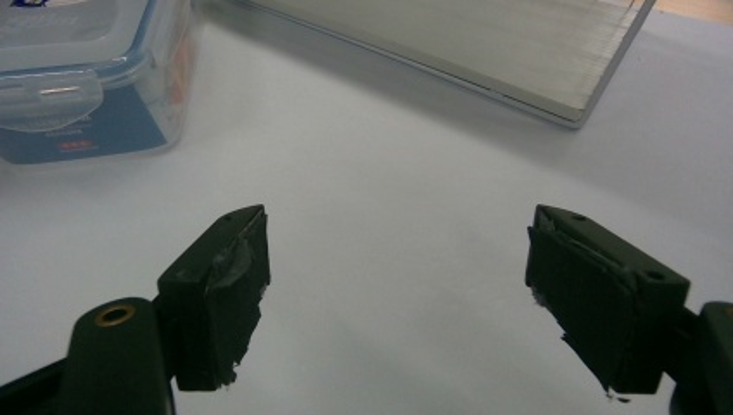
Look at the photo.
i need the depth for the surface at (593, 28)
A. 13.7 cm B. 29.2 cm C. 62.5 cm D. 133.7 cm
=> B. 29.2 cm
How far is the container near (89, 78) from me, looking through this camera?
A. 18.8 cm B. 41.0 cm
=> A. 18.8 cm
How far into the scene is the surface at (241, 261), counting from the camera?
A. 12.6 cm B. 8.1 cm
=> B. 8.1 cm
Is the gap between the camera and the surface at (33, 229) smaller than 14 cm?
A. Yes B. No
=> B. No
